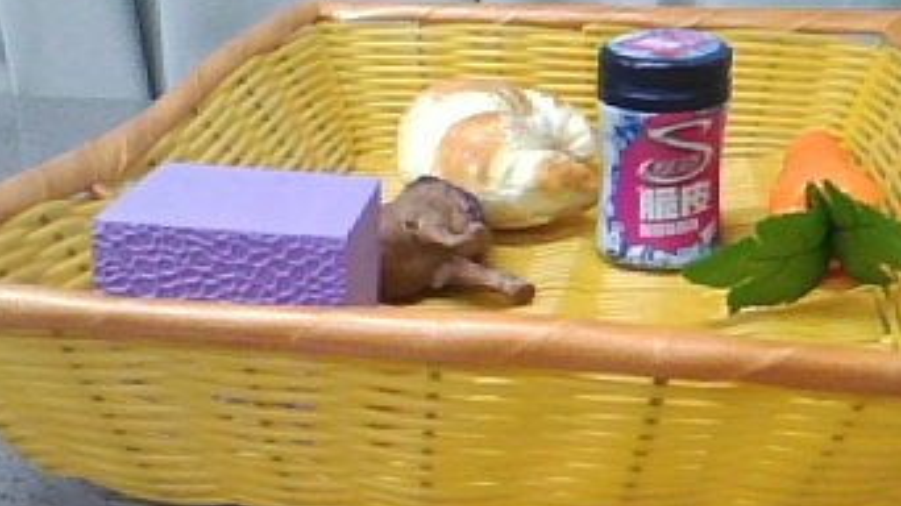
Find the true width of the small jar at pixel column 665, row 80. [meters] Return JSON. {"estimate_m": 0.041}
Which of these two is further from the camera: the purple sponge block at pixel column 230, row 233, the small jar at pixel column 665, row 80? Return JSON. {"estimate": "small jar"}
Give the 3D distance separating the yellow basket at pixel column 617, row 401 and the purple sponge block at pixel column 230, row 233. [meters] Return JSON. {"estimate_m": 0.105}
The length of the small jar at pixel column 665, row 80 is what? [meters] Return JSON. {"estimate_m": 0.084}
the depth at the yellow basket at pixel column 617, row 401? [meters] Return JSON. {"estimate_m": 0.260}
